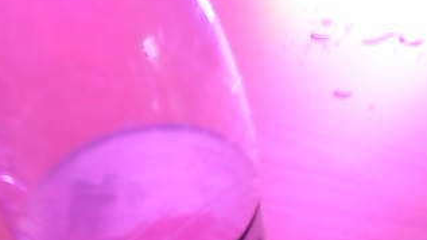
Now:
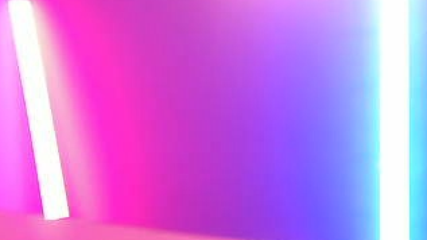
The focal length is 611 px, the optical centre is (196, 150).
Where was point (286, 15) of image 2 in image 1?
out of view
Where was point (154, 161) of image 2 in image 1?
out of view
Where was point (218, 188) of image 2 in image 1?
out of view
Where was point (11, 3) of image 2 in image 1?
out of view
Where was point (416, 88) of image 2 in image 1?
out of view
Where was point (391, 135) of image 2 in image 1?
out of view
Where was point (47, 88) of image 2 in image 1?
out of view
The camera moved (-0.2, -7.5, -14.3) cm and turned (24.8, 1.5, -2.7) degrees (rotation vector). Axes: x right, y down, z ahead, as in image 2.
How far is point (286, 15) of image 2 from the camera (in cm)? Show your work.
In image 1: out of view, so can't triangulate
Depth by eye ≈ 203.2 cm
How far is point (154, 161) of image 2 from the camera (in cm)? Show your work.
In image 1: out of view, so can't triangulate
Depth by eye ≈ 248.9 cm
